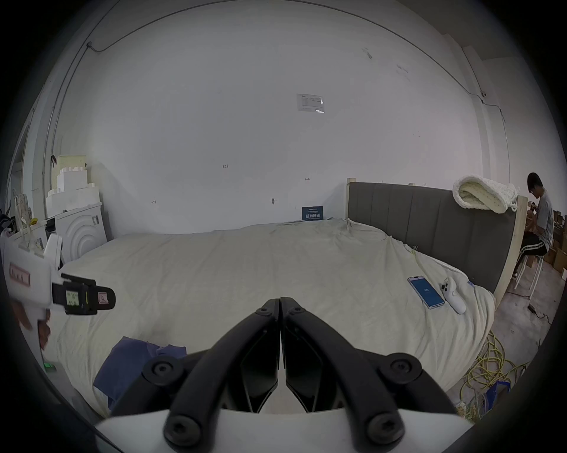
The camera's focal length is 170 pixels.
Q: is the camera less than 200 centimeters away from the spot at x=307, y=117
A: yep
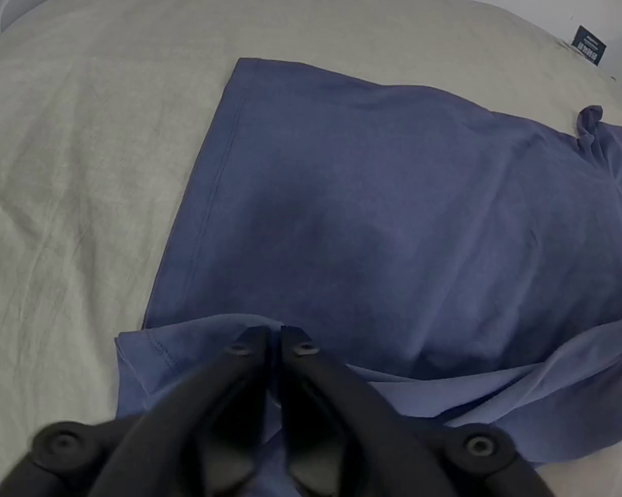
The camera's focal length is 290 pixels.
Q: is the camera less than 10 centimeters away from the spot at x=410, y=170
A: nope
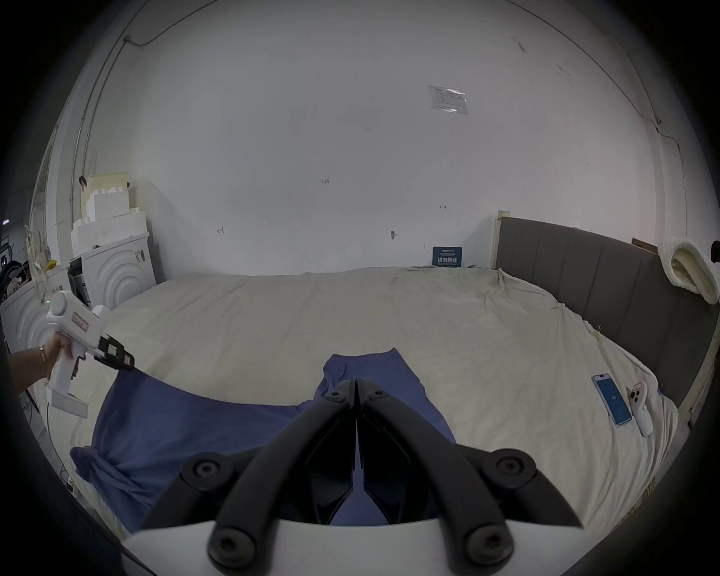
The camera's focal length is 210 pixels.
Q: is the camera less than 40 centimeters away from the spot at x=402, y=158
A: nope
